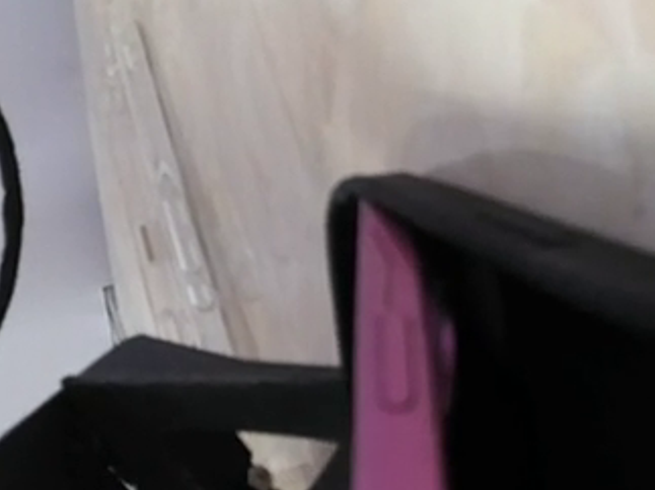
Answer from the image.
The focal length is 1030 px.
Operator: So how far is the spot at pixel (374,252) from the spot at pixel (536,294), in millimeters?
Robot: Approx. 20 mm
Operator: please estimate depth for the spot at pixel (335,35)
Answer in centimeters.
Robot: Approx. 17.6 cm
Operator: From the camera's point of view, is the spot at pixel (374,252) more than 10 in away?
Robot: Nope
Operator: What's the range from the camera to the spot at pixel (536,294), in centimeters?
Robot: Approx. 11.3 cm
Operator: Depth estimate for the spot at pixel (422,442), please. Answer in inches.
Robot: Approx. 3.4 in
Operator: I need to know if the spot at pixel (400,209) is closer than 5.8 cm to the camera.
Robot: Nope
